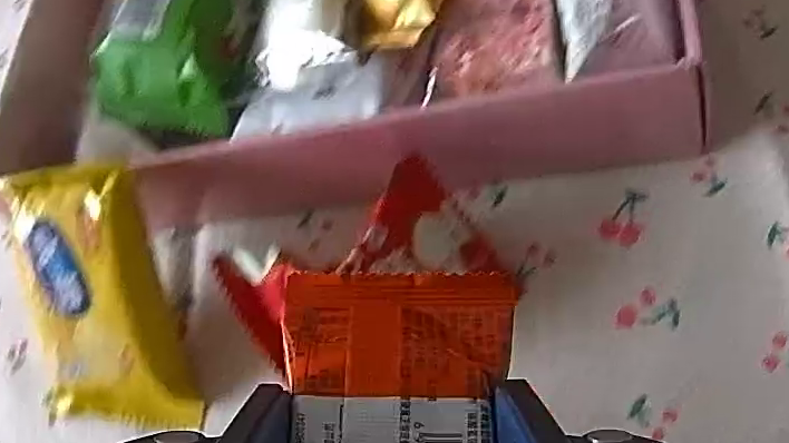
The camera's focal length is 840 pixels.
the red-orange packet located at column 359, row 335, width
Answer in cm.
2.1
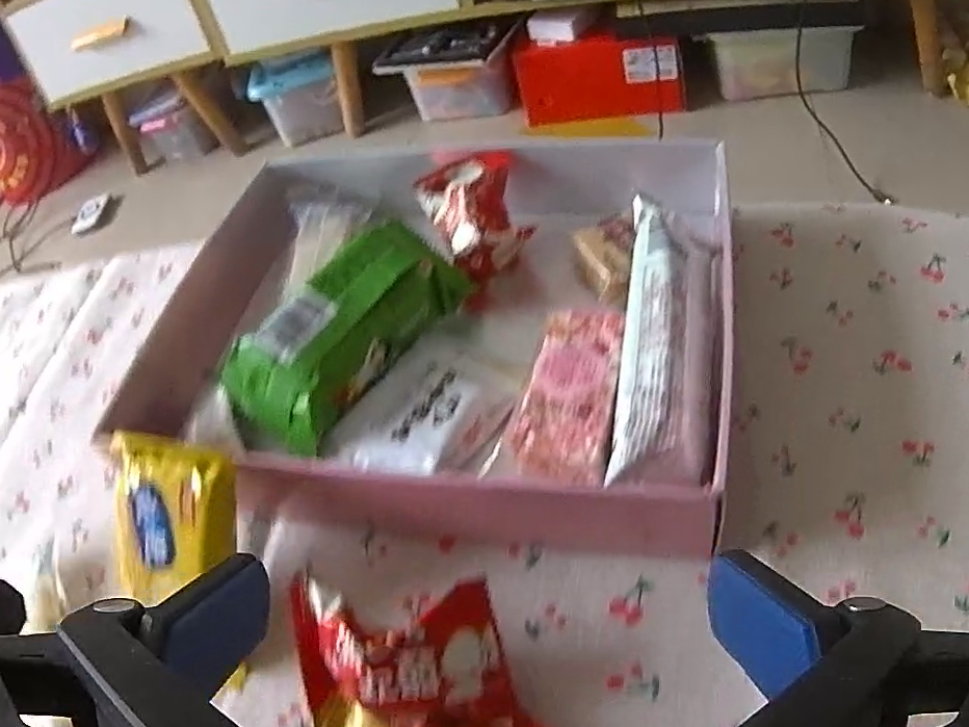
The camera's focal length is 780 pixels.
the green packet located at column 335, row 336, width
Answer in cm.
5.1
